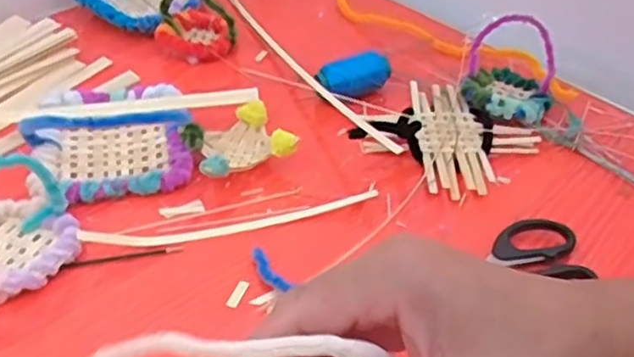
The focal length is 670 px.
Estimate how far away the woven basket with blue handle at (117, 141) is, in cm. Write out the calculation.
Edge pixels: (20, 132), (192, 117)
Physical size ≈ 10.7 cm
Size in the image = √((192 − 20)² + (132 − 117)²) = 173 px
Distance = focal length × physical size / size in the image = 670 × 10.7 / 173 = 41.4 cm
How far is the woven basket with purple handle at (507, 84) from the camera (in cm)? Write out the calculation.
Edge pixels: (510, 14), (510, 123)
Physical size ≈ 8.0 cm
Size in the image = 123 − 14 = 109 px
Distance = focal length × physical size / size in the image = 670 × 8.0 / 109 = 49.2 cm
